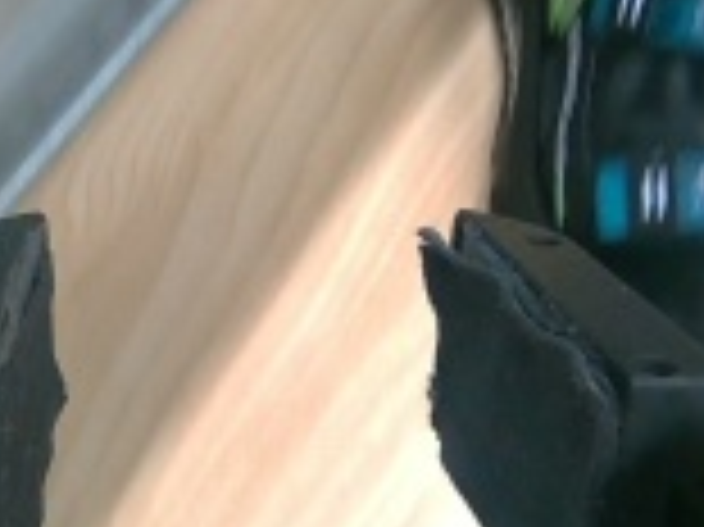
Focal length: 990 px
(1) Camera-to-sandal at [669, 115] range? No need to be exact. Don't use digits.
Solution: thirty-one centimetres
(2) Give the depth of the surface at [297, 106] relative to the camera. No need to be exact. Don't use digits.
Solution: thirty-four centimetres
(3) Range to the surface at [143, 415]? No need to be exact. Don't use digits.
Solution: thirty centimetres
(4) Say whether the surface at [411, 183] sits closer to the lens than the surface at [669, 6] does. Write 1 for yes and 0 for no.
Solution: 0
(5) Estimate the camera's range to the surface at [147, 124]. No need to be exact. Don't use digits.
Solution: thirty-three centimetres
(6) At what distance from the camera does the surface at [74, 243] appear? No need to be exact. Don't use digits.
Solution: thirty-one centimetres
